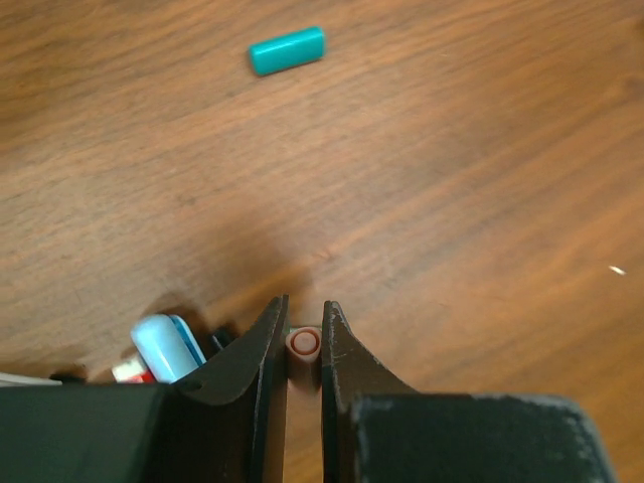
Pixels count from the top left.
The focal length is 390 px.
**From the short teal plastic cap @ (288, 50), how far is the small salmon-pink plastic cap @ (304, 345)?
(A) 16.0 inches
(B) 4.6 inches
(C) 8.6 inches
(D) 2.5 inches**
B

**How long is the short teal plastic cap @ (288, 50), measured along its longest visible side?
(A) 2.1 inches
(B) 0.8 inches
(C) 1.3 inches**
C

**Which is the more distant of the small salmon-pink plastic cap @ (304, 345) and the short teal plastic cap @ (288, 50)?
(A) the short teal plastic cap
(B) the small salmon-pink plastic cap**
A

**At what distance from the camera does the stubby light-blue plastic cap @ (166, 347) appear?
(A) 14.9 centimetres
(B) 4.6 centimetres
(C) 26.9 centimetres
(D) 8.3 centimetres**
A

